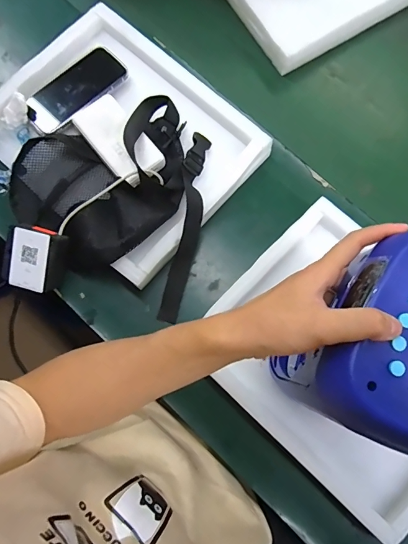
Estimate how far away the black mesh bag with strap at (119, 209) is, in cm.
55.2
